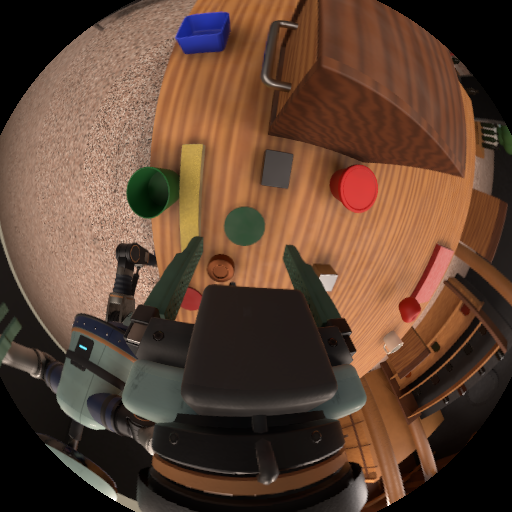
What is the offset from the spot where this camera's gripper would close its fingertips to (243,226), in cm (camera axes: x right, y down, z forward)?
(-1.1, -4.6, 13.8)

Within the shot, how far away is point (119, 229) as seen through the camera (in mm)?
1034

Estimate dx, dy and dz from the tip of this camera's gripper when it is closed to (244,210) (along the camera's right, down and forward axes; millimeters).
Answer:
(-8, -72, 124)

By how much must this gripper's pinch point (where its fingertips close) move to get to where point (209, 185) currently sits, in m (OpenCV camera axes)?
(-0.069, -0.115, 0.105)

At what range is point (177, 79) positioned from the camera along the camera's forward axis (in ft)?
0.536

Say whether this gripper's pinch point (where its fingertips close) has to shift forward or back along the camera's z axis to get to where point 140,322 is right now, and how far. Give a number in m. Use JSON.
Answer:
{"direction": "back", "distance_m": 0.107}

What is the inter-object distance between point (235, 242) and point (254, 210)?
0.071 m

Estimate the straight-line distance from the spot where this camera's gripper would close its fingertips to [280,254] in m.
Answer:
0.189

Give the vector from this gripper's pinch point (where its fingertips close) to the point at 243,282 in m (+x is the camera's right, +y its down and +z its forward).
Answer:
(-0.016, 0.067, 0.206)

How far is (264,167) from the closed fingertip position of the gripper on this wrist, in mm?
149

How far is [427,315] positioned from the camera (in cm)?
213.8

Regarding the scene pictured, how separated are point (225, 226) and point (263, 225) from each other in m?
0.069

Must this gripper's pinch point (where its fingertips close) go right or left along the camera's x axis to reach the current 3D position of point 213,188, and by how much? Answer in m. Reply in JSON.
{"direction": "left", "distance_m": 0.063}

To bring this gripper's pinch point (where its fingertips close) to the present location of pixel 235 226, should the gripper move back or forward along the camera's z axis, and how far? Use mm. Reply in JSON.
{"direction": "forward", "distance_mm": 137}

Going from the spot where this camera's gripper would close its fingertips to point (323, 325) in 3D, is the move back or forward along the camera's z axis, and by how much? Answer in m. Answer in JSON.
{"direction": "back", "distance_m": 0.086}

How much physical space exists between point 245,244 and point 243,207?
0.235 feet

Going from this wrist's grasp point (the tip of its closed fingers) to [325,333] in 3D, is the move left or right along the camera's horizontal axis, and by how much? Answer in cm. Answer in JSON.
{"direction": "right", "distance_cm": 4.1}

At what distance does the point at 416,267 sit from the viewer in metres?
0.411

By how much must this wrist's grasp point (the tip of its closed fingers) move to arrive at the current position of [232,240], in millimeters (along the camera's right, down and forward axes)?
(-32, -21, 150)

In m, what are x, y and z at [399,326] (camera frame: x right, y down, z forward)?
(0.723, 0.355, 0.590)
